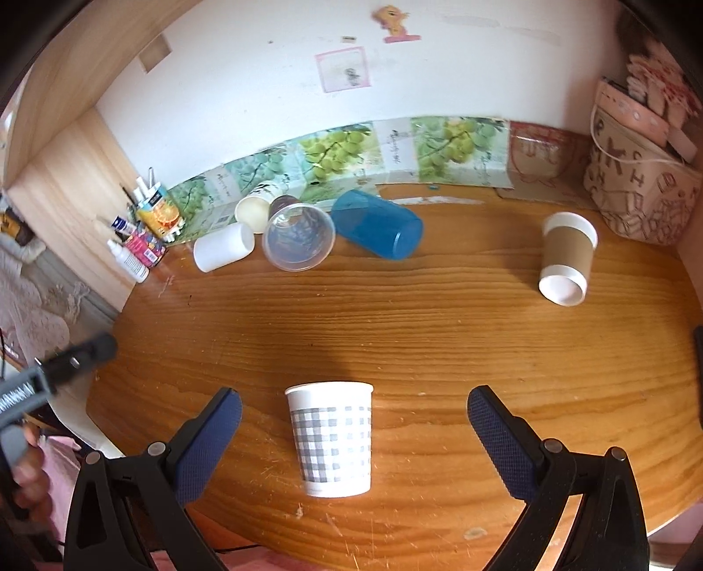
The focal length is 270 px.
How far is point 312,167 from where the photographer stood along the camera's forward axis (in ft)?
1.469

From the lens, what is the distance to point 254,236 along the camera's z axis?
17.02 inches

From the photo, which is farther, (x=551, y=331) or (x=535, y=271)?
(x=535, y=271)

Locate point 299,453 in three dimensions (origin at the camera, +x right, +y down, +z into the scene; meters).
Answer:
(-0.042, 0.109, 0.181)

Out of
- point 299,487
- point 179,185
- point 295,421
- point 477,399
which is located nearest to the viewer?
point 477,399

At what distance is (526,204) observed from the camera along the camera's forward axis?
327mm

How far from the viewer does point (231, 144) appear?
0.409 m

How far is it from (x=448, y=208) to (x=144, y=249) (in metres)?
0.627

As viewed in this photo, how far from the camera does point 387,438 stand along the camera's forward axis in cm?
22.0

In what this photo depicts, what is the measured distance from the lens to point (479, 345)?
0.243 m

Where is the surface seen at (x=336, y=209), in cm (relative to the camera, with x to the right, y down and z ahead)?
(-2.4, -12.4, 32.0)

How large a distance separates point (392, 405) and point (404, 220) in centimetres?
19.2

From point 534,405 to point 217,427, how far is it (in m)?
0.246

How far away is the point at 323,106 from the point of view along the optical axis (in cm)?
34.1

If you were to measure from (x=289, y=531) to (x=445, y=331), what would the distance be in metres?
0.252

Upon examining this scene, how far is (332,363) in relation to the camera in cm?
27.3

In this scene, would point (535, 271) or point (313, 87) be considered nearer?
point (535, 271)

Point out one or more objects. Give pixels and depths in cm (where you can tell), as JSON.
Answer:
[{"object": "grey check band", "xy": [332, 439]}, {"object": "blue cup", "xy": [377, 225], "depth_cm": 29.6}, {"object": "brown-sleeved cup", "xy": [567, 259], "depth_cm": 20.3}, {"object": "wooden table", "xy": [440, 333], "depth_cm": 26.1}, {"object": "clear cup", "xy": [298, 242]}, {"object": "patterned box", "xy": [641, 193]}]
